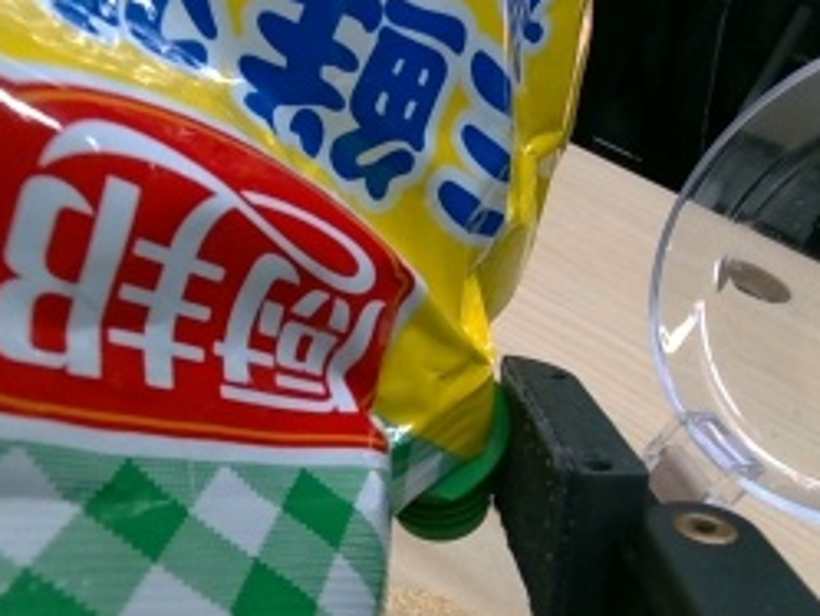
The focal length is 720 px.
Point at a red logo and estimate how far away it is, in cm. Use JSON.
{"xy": [159, 294], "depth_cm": 5.7}
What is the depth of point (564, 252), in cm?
42.5
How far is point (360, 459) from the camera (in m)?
0.069
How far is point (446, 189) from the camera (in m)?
0.081
